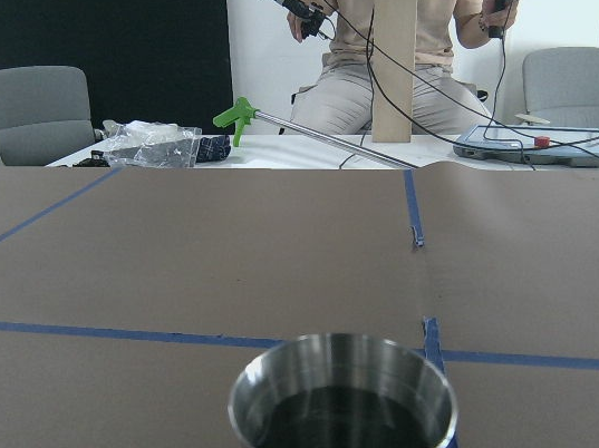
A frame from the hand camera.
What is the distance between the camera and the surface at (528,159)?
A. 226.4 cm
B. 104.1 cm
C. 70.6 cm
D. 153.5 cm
B

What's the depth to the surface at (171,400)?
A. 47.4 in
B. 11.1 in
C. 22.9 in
B

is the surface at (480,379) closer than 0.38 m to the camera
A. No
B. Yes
B

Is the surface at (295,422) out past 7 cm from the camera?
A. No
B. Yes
B

